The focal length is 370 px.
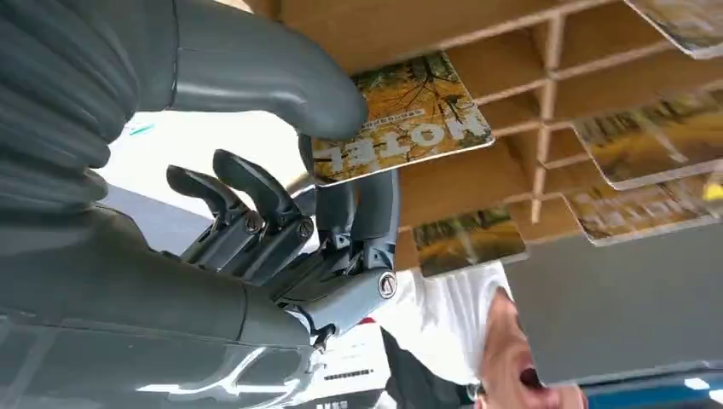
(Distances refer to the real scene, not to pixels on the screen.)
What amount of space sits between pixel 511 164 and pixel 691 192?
0.282ft

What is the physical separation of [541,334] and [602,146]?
0.249 m

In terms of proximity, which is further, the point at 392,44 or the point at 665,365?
the point at 665,365

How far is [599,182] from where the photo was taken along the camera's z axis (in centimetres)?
20.0

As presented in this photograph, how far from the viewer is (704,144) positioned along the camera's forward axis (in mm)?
144

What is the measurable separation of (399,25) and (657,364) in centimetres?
35.3

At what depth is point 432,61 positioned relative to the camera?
142 millimetres

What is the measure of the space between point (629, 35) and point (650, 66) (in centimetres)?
3.1

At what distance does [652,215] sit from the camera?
18.2 cm

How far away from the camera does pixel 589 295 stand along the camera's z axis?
348 millimetres

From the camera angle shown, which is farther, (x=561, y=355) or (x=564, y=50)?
(x=561, y=355)

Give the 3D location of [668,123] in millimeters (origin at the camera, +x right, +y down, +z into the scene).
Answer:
(129, -35, 153)

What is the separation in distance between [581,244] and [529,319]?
94 mm

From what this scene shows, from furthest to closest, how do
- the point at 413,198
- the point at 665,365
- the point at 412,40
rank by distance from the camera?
1. the point at 665,365
2. the point at 413,198
3. the point at 412,40

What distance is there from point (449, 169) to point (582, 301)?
0.746ft

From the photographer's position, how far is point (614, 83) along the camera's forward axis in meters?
0.166

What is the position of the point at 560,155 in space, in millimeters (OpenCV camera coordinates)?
(100, -26, 185)

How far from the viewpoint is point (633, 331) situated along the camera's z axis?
0.325 m

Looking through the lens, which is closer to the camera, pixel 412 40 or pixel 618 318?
pixel 412 40

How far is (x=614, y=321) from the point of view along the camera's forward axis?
1.092 ft

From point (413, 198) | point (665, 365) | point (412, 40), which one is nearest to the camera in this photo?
point (412, 40)

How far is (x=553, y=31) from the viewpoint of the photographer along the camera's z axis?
0.447ft

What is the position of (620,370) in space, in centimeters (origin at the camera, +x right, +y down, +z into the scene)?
(22.4, 14.2, 31.6)
